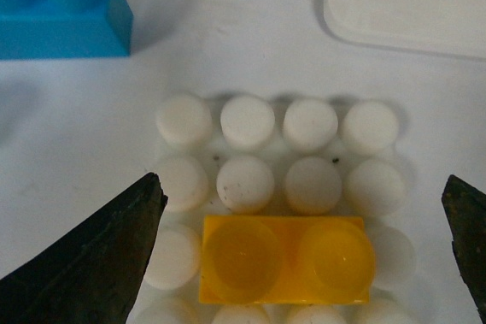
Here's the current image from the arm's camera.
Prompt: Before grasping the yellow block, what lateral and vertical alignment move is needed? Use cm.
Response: 1.2 cm left and 2.6 cm down to line up with the yellow block.

